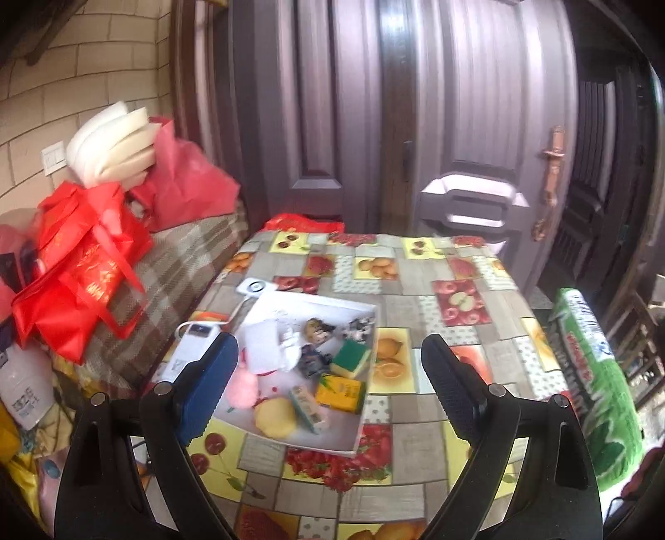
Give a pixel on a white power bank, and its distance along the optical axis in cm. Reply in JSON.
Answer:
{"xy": [195, 340], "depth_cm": 43.5}

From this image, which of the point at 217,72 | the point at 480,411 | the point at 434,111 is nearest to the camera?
the point at 480,411

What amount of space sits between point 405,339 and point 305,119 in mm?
852

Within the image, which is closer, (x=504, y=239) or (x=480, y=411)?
(x=480, y=411)

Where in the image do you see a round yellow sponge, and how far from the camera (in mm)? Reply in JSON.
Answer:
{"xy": [274, 417], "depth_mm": 328}

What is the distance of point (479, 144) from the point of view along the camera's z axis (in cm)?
77.9

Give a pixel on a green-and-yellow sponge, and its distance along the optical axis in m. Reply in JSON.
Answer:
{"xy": [351, 357], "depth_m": 0.400}

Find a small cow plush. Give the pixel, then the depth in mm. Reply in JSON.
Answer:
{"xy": [359, 326], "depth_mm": 446}

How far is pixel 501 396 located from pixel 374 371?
0.389 metres

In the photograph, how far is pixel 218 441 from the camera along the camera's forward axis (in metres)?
0.309

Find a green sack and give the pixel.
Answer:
(594, 374)

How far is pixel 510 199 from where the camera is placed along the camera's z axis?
0.861m

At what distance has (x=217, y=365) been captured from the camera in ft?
0.302

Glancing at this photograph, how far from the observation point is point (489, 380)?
378mm

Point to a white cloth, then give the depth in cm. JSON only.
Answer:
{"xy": [266, 352], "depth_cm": 38.6}

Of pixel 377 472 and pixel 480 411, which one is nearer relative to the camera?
pixel 480 411

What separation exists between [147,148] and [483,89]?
1.139 meters

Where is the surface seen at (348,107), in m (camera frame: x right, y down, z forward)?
(0.074, -0.603, 0.801)

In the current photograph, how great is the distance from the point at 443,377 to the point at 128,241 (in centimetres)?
59.0

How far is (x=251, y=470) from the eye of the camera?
0.276 metres

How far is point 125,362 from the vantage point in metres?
0.438

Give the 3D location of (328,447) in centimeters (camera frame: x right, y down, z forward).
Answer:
(0.0, 25.9, 31.0)

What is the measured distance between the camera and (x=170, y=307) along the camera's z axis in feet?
1.932
